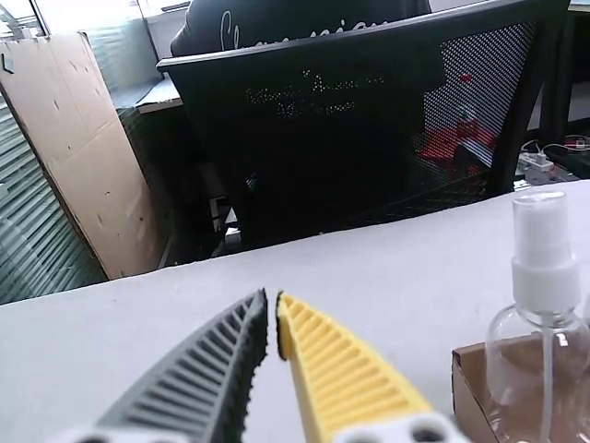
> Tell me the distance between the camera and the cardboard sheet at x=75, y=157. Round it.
0.89 m
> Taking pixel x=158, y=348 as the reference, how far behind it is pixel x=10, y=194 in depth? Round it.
0.42 m
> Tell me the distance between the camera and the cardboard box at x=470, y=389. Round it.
0.20 m
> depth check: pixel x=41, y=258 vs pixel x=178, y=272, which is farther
pixel x=41, y=258
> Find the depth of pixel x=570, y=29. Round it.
1.45 m
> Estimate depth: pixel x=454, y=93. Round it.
0.52 m
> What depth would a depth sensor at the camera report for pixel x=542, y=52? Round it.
0.48 m
